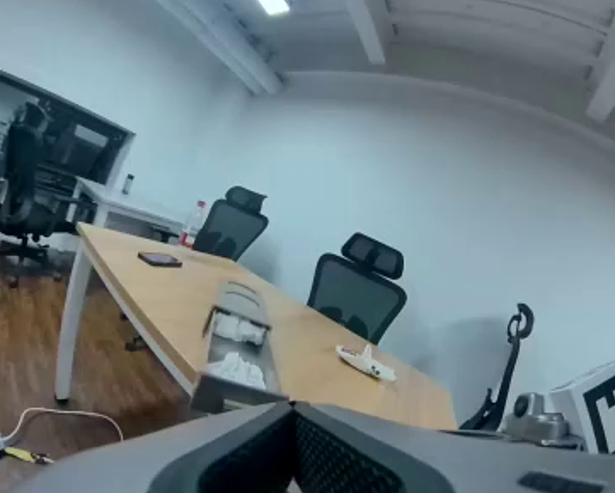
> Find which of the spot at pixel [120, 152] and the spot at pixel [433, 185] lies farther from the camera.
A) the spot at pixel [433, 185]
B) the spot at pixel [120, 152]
B
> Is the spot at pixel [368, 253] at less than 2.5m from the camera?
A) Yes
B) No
A
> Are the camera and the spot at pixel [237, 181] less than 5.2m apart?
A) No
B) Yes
B
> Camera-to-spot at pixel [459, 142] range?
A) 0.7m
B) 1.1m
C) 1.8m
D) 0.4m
C
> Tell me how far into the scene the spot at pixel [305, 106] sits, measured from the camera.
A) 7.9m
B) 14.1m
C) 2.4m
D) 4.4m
C
